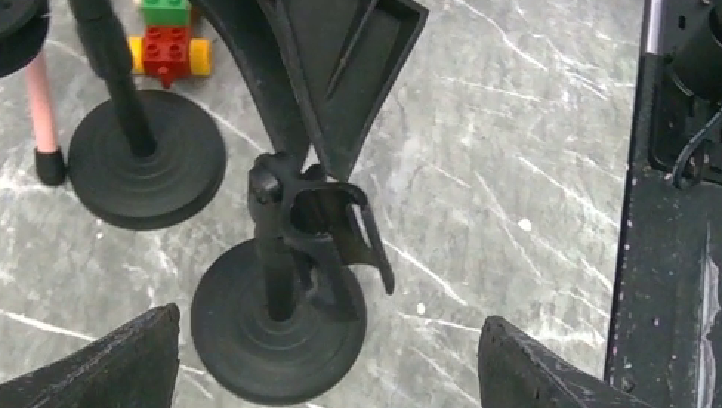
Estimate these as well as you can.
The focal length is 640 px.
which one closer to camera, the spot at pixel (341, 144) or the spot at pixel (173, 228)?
The spot at pixel (341, 144).
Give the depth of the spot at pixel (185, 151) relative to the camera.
The camera is 45.7 cm from the spot at pixel (185, 151).
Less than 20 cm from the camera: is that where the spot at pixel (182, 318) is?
No.
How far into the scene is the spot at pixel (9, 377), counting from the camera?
Around 38.8 cm.
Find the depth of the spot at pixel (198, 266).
Estimated at 43.6 cm.
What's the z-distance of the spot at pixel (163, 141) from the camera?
Its depth is about 45.7 cm.
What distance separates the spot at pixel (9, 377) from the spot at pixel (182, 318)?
Best guess: 11.1 cm.
